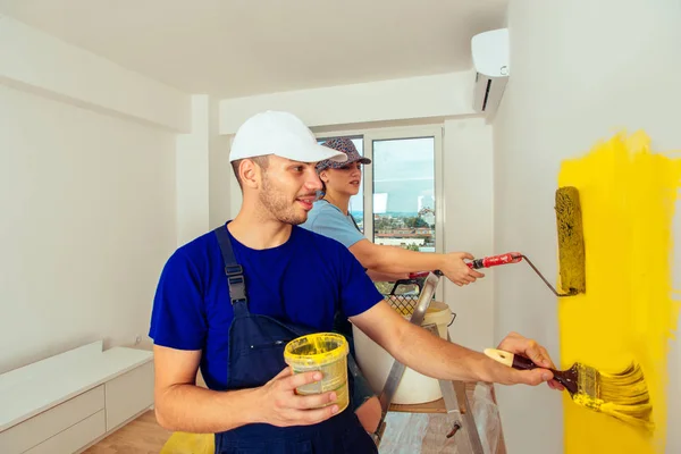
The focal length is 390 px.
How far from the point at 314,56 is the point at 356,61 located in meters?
0.30

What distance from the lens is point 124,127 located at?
296 cm

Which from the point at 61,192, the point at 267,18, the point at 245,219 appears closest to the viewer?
the point at 245,219

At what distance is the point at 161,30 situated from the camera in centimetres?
223

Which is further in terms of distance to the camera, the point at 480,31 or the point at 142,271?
the point at 142,271

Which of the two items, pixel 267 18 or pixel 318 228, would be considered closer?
pixel 318 228

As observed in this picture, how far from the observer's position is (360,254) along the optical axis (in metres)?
1.46

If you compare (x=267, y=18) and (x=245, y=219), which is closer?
(x=245, y=219)

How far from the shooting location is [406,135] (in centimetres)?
337

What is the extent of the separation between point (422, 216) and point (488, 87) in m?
1.39

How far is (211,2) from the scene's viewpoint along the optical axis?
1.95 meters

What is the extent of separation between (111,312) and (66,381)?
2.37ft

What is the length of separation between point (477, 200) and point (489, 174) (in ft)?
0.72

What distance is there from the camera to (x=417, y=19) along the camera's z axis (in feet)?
7.07

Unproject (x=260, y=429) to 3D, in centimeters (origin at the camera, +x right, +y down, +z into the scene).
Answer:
(-18, 45, 86)

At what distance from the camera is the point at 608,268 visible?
731 mm

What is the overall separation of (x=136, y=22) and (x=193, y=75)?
801 millimetres

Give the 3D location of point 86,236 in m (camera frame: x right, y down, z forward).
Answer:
(-1.77, 0.07, 2.68)

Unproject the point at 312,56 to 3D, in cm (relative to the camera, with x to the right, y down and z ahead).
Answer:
(-19, -116, 262)

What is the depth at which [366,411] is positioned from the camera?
3.92ft

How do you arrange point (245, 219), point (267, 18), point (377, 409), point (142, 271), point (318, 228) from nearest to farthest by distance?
1. point (245, 219)
2. point (377, 409)
3. point (318, 228)
4. point (267, 18)
5. point (142, 271)

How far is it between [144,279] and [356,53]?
2400 millimetres

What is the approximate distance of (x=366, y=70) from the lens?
9.42 feet
